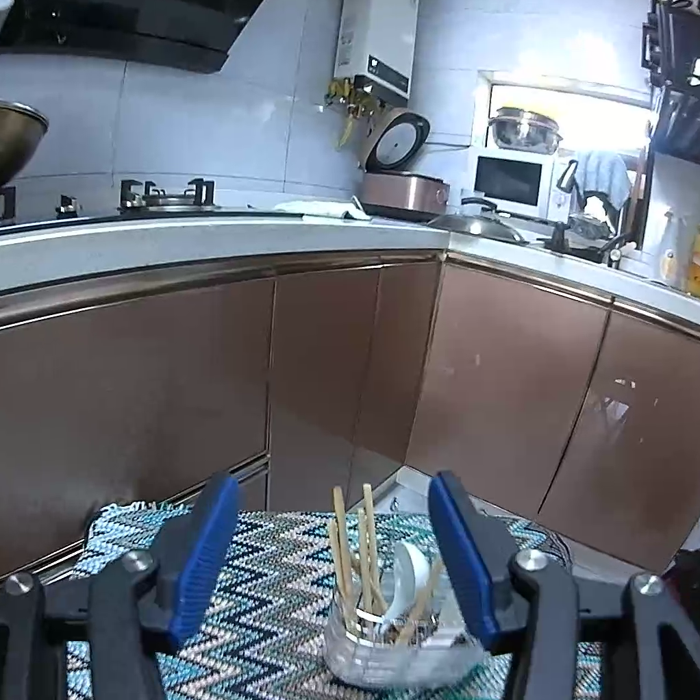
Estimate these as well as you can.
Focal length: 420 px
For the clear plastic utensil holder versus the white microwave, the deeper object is the white microwave.
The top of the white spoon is 14.7 centimetres above the table.
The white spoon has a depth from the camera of 27.5 centimetres.
